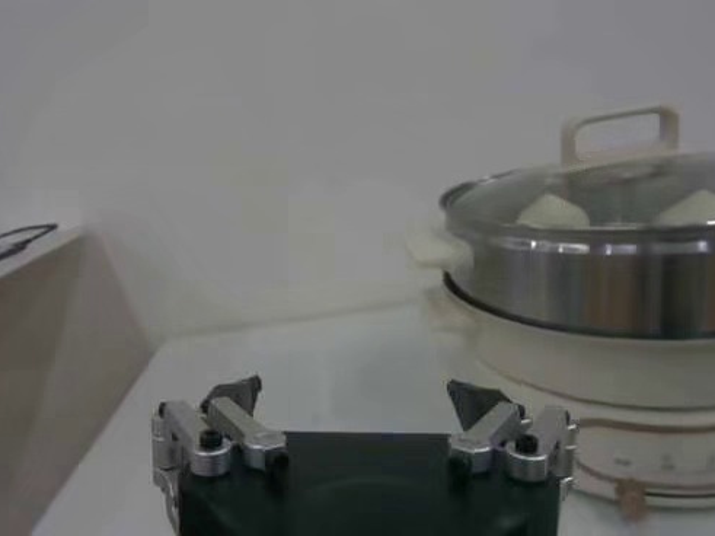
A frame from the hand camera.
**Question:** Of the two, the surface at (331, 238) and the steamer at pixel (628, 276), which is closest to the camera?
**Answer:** steamer at pixel (628, 276)

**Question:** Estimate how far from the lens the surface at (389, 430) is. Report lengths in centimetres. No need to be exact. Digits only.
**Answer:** 49

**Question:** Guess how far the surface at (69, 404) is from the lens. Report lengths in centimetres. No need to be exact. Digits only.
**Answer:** 79

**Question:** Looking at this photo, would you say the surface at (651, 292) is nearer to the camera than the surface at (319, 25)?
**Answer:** yes

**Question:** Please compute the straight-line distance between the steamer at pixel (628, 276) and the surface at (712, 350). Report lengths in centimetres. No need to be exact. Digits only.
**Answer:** 7

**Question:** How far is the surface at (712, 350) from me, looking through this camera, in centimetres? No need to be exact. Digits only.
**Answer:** 30

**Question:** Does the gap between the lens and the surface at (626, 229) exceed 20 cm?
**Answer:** yes

